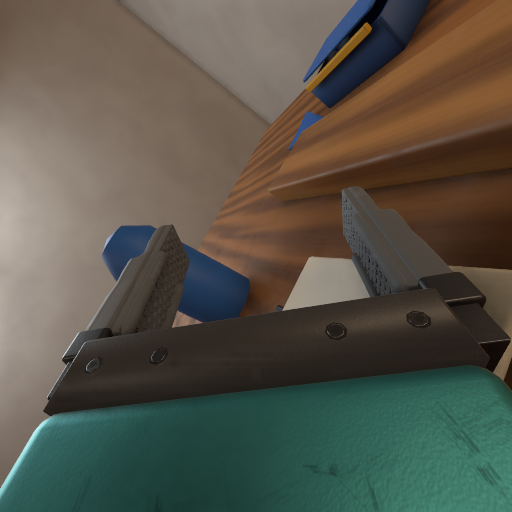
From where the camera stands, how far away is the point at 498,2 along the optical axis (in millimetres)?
144

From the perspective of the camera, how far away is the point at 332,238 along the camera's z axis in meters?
0.222

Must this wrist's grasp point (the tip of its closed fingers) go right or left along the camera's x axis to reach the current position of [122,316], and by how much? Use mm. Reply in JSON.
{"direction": "left", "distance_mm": 50}

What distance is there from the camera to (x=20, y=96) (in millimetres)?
1662

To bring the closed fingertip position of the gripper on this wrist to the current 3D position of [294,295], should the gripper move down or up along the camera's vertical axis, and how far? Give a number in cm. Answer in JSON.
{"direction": "down", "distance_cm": 4.5}

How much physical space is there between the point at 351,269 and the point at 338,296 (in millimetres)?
17

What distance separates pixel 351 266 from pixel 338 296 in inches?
0.76

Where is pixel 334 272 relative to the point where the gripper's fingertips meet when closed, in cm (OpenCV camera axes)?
(4.7, 2.6, 1.2)

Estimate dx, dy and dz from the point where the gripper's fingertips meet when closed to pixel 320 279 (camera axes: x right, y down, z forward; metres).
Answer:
(0.041, 0.031, 0.021)

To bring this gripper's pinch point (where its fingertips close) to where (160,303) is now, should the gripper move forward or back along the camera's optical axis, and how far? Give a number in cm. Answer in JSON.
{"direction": "back", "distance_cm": 3.2}

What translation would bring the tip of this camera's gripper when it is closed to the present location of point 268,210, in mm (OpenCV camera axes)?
(18, -57, 269)

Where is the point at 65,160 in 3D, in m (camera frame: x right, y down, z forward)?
(-1.268, -0.636, 1.757)

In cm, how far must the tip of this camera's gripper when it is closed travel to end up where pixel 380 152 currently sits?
9.4

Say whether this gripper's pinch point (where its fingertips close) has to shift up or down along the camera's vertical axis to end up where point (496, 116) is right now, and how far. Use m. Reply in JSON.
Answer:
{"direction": "up", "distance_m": 0.041}

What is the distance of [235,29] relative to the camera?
159.2 cm

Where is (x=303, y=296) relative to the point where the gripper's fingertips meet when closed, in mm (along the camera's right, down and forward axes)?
(31, 44, 27)

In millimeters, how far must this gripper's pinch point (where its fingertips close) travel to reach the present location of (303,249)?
113

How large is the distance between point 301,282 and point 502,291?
11.6 cm

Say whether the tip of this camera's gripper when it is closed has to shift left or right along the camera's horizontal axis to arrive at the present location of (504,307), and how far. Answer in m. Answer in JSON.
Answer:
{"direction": "right", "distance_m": 0.076}

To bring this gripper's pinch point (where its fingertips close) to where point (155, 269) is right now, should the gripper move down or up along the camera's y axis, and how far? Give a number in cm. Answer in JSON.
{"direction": "down", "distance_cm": 2.2}
